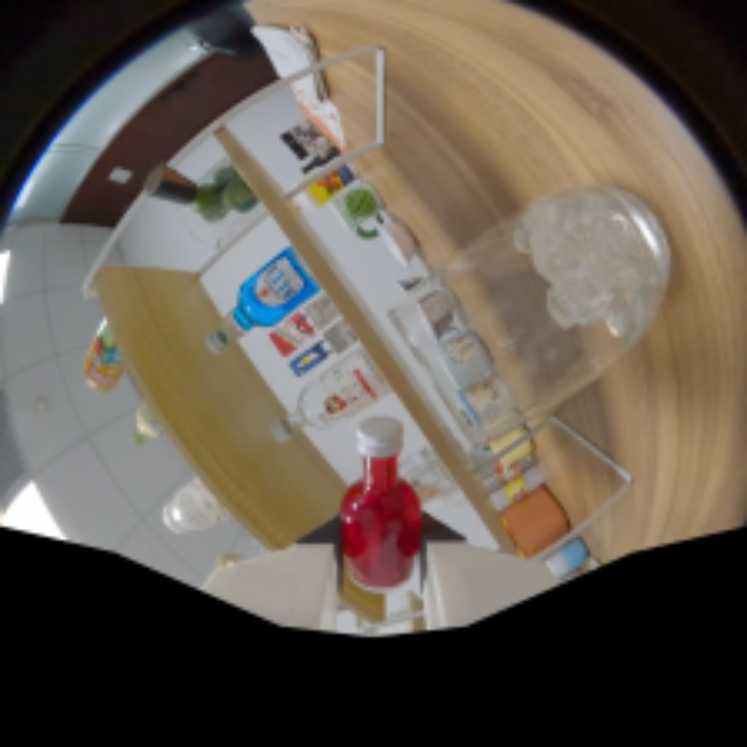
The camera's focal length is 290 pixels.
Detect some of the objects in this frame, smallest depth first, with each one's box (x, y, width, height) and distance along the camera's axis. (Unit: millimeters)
clear glass bottle: [390, 187, 280, 257]; 70 mm
clear glass bottle: [207, 247, 113, 106]; 172 mm
clear glass bottle: [273, 350, 117, 94]; 187 mm
clear glass bottle: [163, 477, 67, 57]; 220 mm
brown box: [500, 487, 70, 70]; 601 mm

